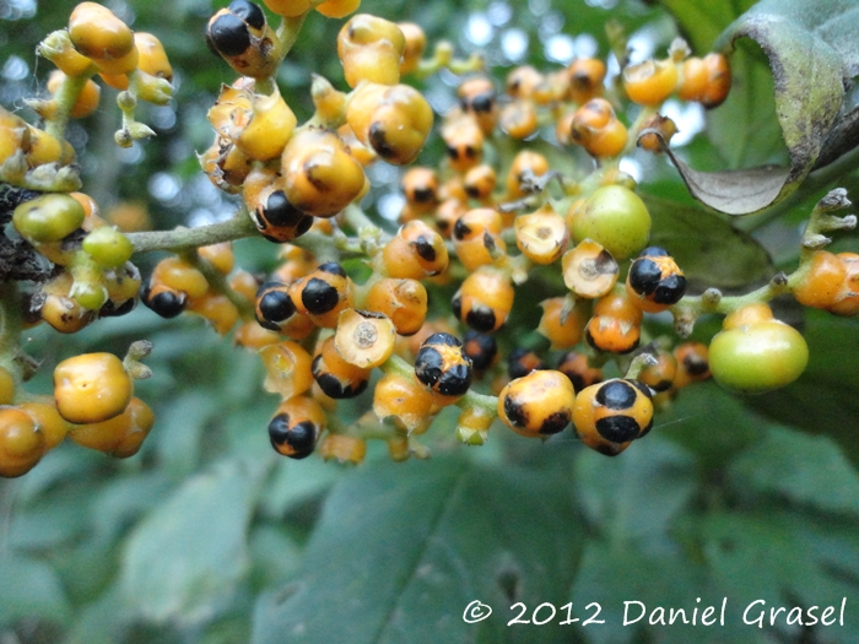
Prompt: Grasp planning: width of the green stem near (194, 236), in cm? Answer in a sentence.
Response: That'd be about 0.2 centimetres.

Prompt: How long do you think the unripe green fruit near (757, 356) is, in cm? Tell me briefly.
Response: Looks like 1.1 centimetres.

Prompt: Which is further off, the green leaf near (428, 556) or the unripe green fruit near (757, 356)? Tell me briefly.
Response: Farther: the green leaf

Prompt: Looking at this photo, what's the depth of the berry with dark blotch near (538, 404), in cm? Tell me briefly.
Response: Close to 10.2 centimetres.

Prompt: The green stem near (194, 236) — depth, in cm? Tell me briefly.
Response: Close to 10.8 centimetres.

